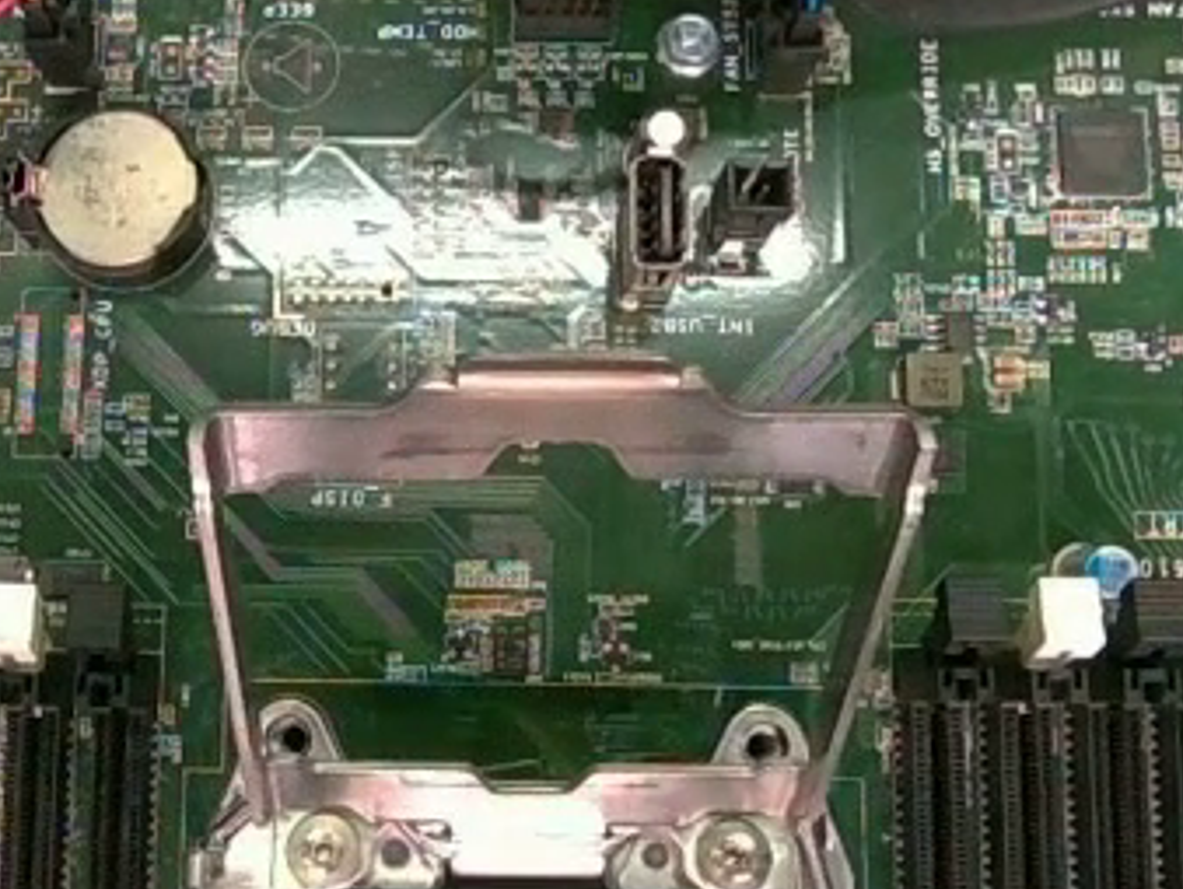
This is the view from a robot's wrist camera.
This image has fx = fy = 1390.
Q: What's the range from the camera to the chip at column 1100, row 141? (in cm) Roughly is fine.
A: 17cm or so.
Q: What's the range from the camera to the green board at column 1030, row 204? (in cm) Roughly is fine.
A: 17cm or so.
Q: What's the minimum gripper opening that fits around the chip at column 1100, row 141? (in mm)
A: I'd put it at 11mm.
